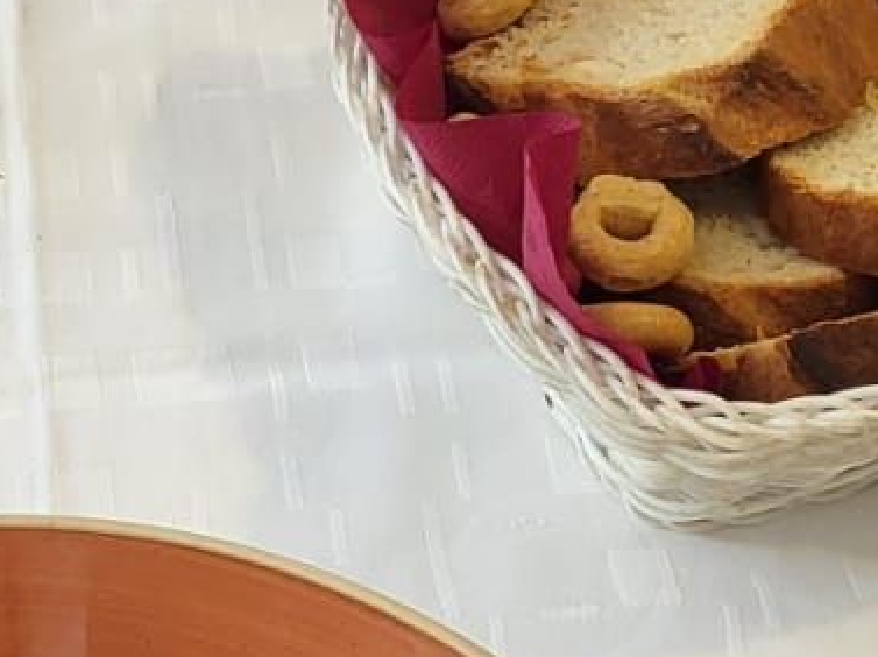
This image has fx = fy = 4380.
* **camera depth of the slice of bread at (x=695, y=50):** 1068 mm
